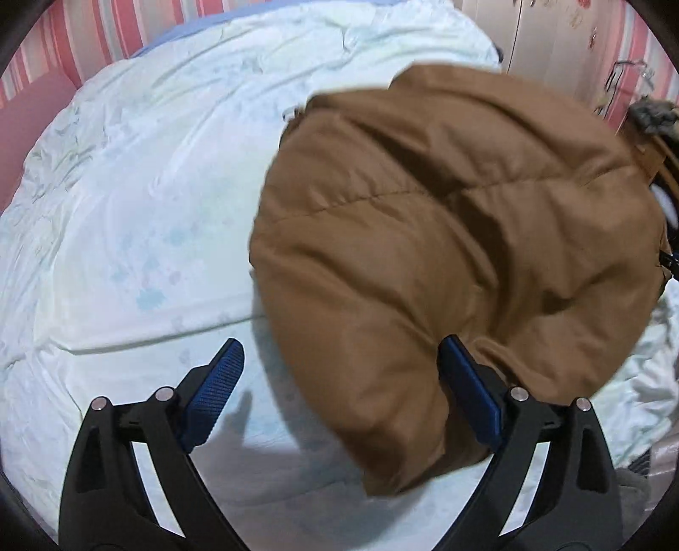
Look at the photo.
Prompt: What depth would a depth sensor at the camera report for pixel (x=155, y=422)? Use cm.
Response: It's roughly 5.1 centimetres from the lens.

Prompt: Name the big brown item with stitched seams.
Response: a padded puffer-style garment

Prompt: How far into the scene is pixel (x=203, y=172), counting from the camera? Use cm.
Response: Roughly 30.1 centimetres from the viewpoint.

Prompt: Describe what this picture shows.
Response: A two-fingered black gripper with blue pads is in front of a brown padded garment over a bed with a pale cover, with pink striped walls behind.

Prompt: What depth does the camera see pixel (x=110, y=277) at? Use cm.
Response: Close to 21.0 centimetres.

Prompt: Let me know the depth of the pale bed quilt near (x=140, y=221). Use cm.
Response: About 26.2 centimetres.

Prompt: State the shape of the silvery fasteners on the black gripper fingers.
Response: round

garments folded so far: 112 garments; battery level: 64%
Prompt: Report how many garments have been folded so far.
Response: So far, 112 garments have been folded.

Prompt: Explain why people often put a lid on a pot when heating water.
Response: A lid traps heat and steam, so the water boils faster and uses less energy.

